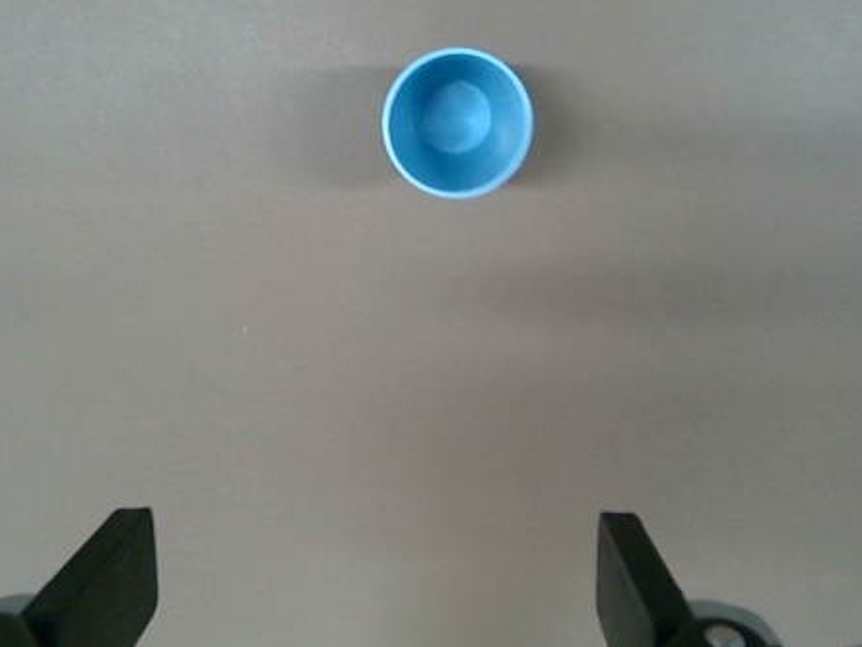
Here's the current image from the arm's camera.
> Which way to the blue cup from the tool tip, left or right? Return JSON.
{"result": "right"}
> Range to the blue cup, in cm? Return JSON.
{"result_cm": 48.9}
